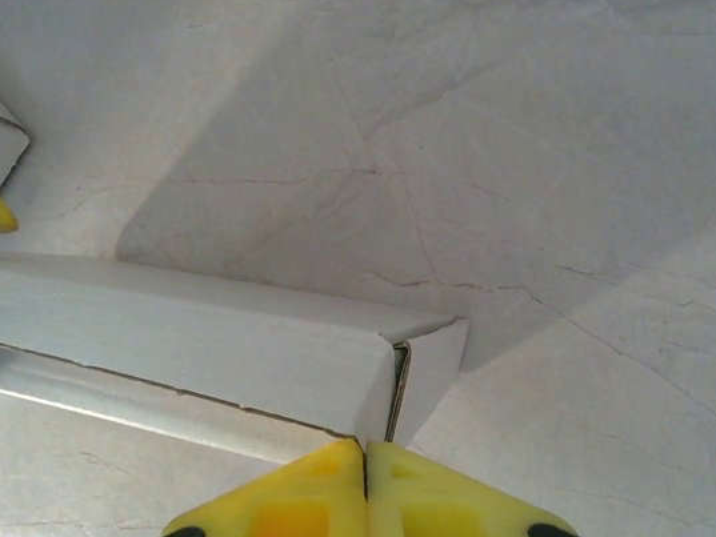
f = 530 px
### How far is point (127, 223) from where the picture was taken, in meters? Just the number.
0.281

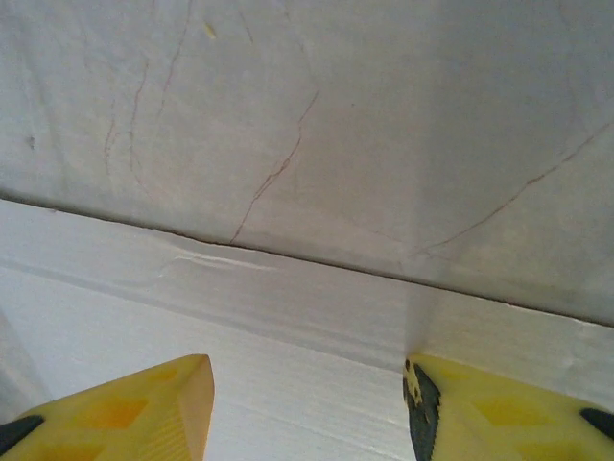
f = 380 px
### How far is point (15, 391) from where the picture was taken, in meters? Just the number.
0.276

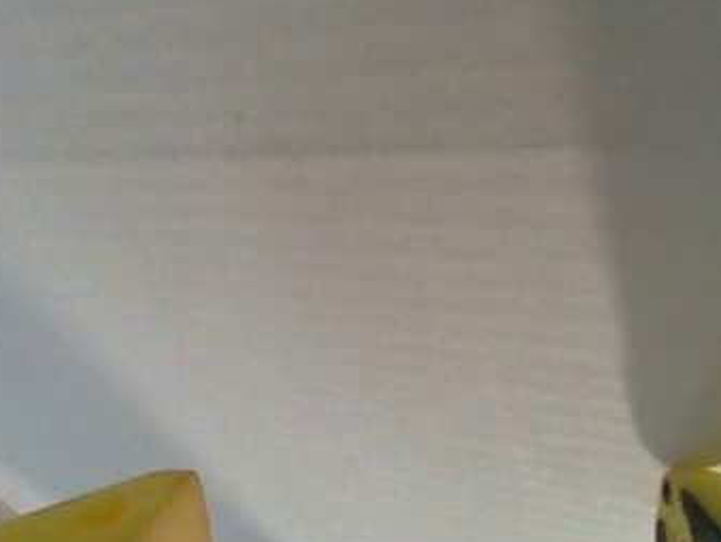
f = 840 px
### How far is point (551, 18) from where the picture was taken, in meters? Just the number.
0.073

